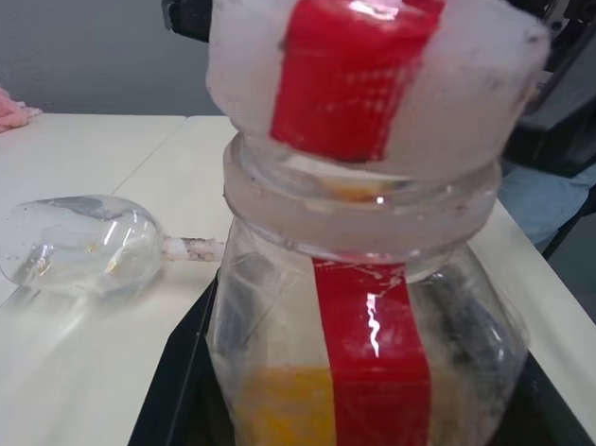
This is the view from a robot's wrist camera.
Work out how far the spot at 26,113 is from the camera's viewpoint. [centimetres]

60.2cm

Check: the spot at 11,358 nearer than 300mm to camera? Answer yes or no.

Yes

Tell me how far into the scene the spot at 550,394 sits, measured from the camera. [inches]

2.4in

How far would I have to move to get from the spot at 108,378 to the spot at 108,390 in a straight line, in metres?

0.008m

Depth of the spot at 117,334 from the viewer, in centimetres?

22.6cm

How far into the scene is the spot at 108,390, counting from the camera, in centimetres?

19.6cm

